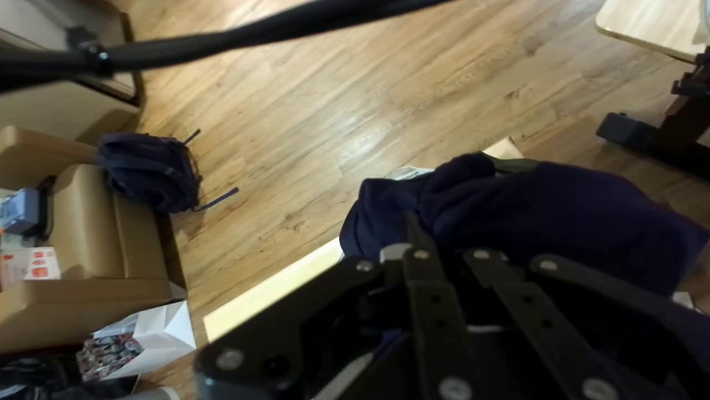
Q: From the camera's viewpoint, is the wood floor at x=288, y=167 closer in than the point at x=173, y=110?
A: Yes
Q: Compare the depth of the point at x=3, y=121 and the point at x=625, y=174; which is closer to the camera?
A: The point at x=625, y=174, by the look of it.
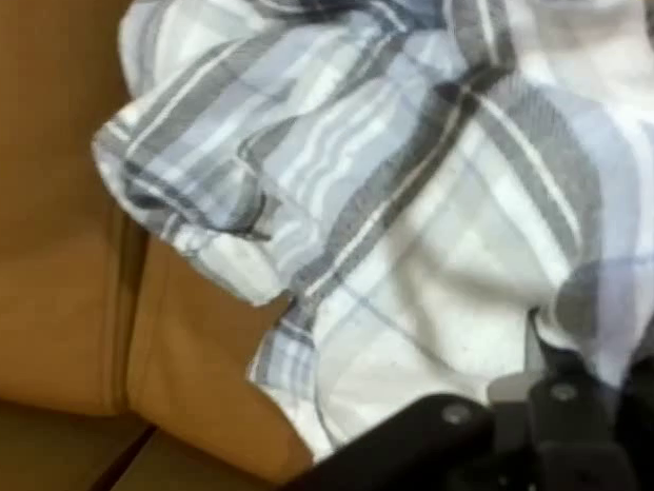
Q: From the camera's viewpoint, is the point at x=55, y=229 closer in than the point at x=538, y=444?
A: No
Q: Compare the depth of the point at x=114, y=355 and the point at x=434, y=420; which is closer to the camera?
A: The point at x=434, y=420, by the look of it.
